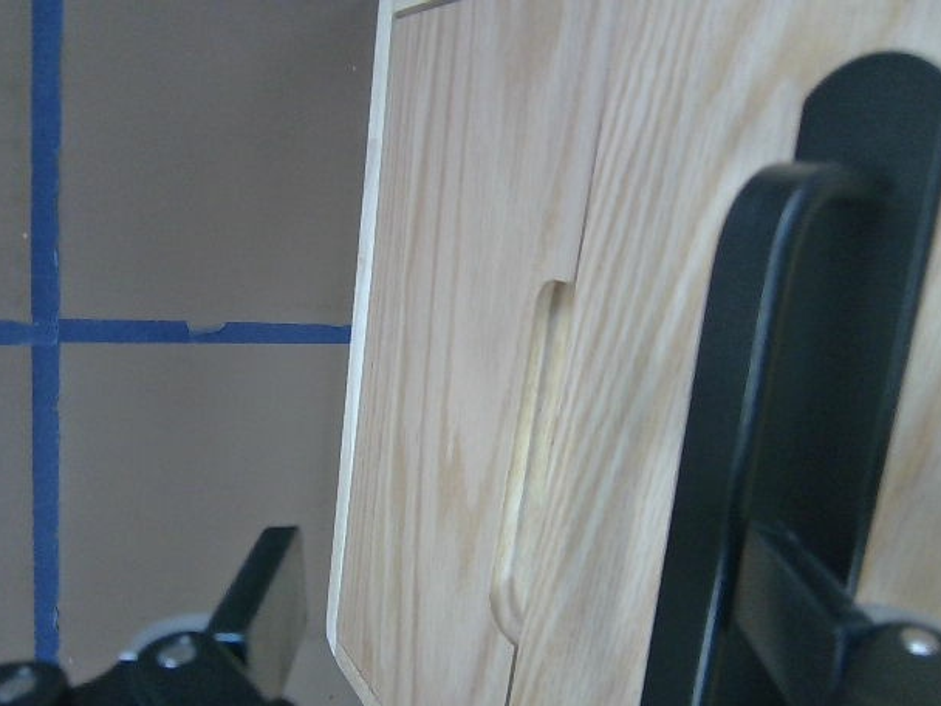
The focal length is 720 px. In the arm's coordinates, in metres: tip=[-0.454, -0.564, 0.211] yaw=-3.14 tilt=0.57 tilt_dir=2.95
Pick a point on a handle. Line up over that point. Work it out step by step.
Handle: pixel (749, 466)
Where the gripper would land: (256, 338)
Gap right in the picture ≈ 0.024 m
Gap up in the picture ≈ 0.028 m, ignoring height (the point only appears below the landing spot because of the viewpoint)
Picture right, in the arm's axes = (cos(yaw), sin(yaw)) = (cos(-3.14), sin(-3.14)) = (-1.000, -0.002)
Picture up, in the arm's axes = (-sin(yaw), cos(yaw)) = (0.002, -1.000)
Move = gap right * picture right + gap up * picture up = 0.024 * (-1.000, -0.002) + 0.028 * (0.002, -1.000) = (-0.024, -0.028) m
Goal = tip + move = (-0.454, -0.564) + (-0.024, -0.028) = (-0.478, -0.592) m
Distance to move = sqrt((-0.024)^2 + (-0.028)^2) = 0.037 m
Lined up to begin with (within 0.02 m)? 0.037 >= 0.02, so no
